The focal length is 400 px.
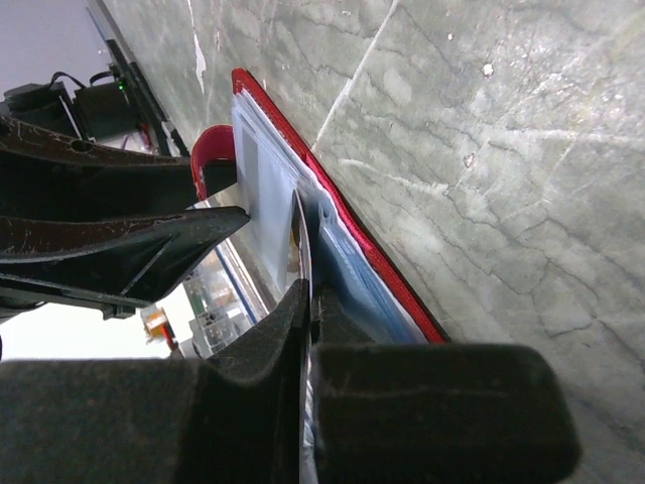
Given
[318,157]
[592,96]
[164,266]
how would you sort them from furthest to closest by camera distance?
[164,266]
[318,157]
[592,96]

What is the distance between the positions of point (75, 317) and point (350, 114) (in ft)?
10.61

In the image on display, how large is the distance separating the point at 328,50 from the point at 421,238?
0.06 metres

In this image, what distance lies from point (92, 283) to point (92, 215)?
0.04 metres

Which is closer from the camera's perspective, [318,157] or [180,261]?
[318,157]

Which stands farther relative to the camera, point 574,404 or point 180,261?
point 180,261

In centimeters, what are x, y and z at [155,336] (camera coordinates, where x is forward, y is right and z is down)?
(284.4, -125.8, 70.0)

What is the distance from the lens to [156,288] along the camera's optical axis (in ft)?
0.74

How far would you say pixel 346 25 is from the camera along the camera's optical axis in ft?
0.33

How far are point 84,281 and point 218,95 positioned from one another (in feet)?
0.39

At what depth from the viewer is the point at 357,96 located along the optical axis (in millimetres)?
107

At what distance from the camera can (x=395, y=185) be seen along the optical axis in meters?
0.11

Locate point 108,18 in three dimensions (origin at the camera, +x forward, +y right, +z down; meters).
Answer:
(0.502, -0.284, -0.282)

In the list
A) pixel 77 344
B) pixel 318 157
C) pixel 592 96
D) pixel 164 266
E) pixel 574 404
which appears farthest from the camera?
pixel 77 344

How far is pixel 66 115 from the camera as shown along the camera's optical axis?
428 mm

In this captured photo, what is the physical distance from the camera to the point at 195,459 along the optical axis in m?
0.03

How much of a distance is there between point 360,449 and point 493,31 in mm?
68

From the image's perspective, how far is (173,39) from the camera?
0.25m

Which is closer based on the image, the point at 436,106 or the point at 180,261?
the point at 436,106

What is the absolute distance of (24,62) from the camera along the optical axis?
65.6 cm

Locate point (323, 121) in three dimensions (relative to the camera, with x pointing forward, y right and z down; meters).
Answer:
(0.128, -0.002, -0.038)

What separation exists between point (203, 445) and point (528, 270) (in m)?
0.07

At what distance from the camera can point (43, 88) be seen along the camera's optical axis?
413mm
